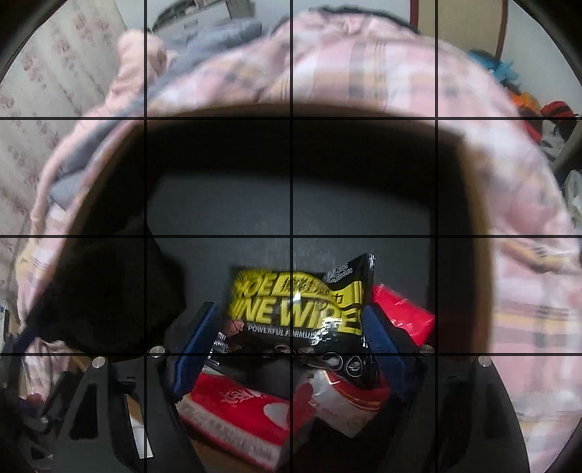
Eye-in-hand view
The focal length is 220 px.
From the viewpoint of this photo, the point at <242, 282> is 5.8 in away.
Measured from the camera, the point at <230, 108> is 6.1 in away.
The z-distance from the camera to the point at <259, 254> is 7.1 in.
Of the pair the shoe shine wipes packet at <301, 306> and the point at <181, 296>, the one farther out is the point at <181, 296>.
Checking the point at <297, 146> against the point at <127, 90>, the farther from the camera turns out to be the point at <127, 90>.
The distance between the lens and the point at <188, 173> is 9.2 in.
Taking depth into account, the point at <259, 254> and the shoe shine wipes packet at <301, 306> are 2.9 in apart.
